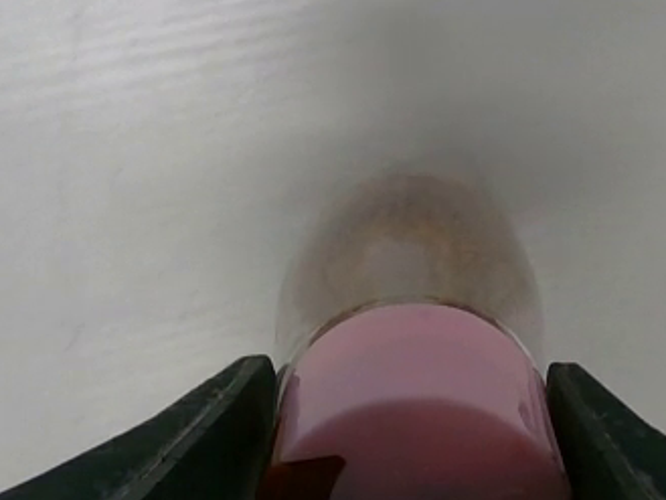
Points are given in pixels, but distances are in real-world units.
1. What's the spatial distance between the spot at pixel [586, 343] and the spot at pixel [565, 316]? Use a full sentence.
The segment joining the spot at pixel [586, 343] and the spot at pixel [565, 316] has a length of 1.1 centimeters.
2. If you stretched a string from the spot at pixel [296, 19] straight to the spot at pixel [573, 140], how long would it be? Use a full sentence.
In the real scene, the spot at pixel [296, 19] and the spot at pixel [573, 140] are separated by 8.4 centimeters, point to point.
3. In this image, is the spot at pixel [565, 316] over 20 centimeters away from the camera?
yes
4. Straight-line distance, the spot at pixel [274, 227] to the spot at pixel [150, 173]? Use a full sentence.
The direct distance between the spot at pixel [274, 227] and the spot at pixel [150, 173] works out to 3.6 centimeters.
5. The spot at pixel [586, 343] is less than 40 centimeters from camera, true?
yes
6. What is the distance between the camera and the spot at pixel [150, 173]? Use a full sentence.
The image puts the spot at pixel [150, 173] at a depth of 22.7 centimeters.
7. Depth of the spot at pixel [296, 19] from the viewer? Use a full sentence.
The depth of the spot at pixel [296, 19] is 21.5 centimeters.
